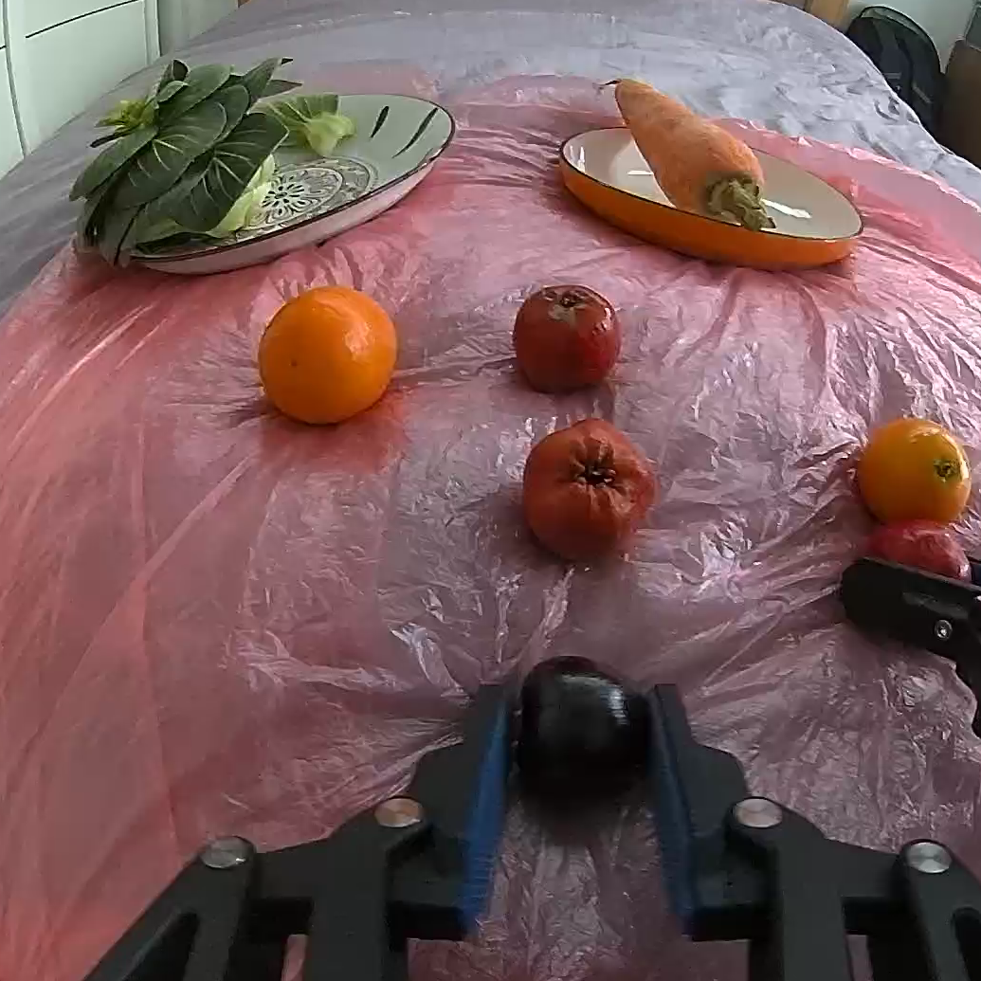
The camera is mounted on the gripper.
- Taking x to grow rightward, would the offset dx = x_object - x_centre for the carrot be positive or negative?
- Positive.
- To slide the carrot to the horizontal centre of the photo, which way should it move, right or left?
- Left.
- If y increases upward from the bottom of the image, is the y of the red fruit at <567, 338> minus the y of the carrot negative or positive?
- Negative.
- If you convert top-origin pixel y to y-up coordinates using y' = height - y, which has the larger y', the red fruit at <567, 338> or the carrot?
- The carrot.
